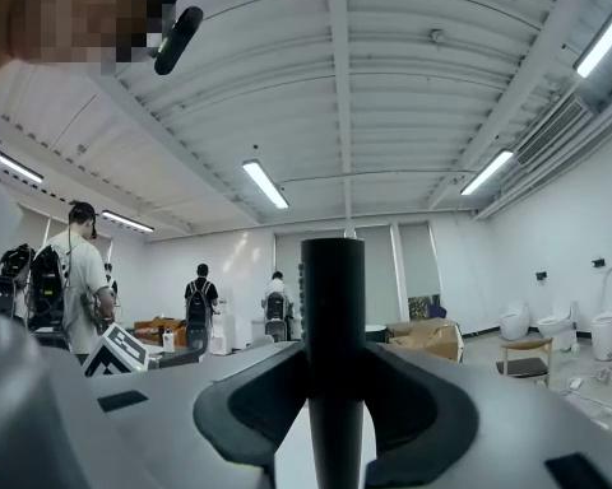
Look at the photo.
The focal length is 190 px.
How far away does the point at (x=358, y=218) sit from the point where this was shot? Measure in feet. No need to be exact. Digits only. 13
How far does the point at (x=306, y=176) sit from the point at (x=260, y=89)? Measure in feet. No need to be exact. Digits only. 5
Estimate the real-world distance between the point at (x=439, y=199) and the point at (x=260, y=292). Measure in feet. No need to be exact. Digits only. 13
What's the camera's distance to the point at (x=439, y=199)? Measure in feet. No need to be exact. Digits only. 10
How far does the point at (x=212, y=224) lie from the point of view of this shot? Measure in feet. No need to be exact. Digits only. 15
The point at (x=260, y=89) — depth? Measure in feet. No need to be exact. Digits only. 5
Which is farther away in this picture, the point at (x=491, y=127) or the point at (x=306, y=176)? point at (x=306, y=176)
I want to know how far the point at (x=260, y=292) is from the camera. Measure in feet. No need to be exact. Digits only. 14
